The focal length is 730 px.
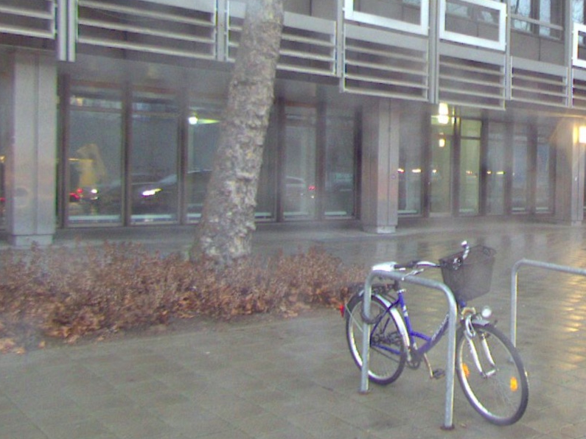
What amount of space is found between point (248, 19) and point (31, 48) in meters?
5.53

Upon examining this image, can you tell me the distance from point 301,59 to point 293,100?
148 inches

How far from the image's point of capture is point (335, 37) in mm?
14233

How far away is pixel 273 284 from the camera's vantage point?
26.3ft

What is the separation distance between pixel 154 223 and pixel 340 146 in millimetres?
8193

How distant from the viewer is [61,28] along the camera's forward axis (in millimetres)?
11551

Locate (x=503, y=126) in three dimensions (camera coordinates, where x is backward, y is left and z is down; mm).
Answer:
(-23458, -6980, -2984)

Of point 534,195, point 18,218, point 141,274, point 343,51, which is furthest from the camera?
point 534,195

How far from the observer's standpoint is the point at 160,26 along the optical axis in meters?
12.5

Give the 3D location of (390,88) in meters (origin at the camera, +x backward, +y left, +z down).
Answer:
(-15.18, -2.05, -2.65)

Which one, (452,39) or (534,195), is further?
(534,195)

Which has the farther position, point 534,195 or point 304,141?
point 534,195

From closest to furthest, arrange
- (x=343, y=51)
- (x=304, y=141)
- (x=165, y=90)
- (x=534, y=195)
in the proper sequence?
(x=343, y=51), (x=165, y=90), (x=304, y=141), (x=534, y=195)

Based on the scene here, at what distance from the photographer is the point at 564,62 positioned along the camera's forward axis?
1807 centimetres

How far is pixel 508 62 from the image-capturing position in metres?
16.9

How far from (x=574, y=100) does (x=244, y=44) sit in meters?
14.1

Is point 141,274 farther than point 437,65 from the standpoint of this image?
No

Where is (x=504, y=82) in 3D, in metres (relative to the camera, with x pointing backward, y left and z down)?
(-16.75, -5.01, -3.13)

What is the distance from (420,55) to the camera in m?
15.3

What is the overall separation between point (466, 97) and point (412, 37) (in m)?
2.06

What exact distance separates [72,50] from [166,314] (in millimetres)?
5962

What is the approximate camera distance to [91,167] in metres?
33.9

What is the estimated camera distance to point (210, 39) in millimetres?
12751
